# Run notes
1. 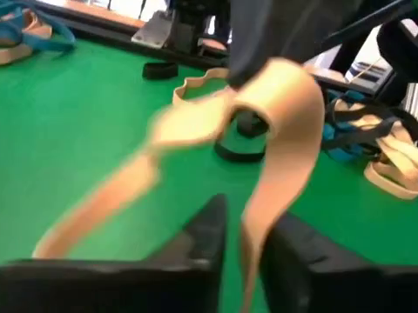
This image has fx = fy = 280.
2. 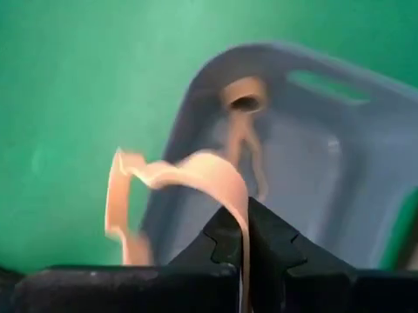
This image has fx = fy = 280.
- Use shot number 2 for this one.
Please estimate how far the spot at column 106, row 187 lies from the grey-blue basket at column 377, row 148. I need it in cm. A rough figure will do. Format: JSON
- {"value_cm": 26}
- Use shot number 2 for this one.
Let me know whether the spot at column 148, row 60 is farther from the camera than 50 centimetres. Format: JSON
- {"value": false}
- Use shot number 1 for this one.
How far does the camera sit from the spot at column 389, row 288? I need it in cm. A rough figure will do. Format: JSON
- {"value_cm": 3}
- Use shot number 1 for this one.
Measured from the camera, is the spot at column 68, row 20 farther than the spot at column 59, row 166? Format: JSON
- {"value": true}
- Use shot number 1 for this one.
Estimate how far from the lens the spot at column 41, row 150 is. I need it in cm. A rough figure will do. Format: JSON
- {"value_cm": 26}
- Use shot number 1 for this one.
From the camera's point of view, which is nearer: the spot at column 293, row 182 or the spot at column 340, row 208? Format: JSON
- {"value": "spot at column 293, row 182"}
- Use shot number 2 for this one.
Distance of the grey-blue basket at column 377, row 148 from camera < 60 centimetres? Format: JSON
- {"value": true}
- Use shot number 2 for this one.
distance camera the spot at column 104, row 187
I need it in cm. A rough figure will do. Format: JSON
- {"value_cm": 28}
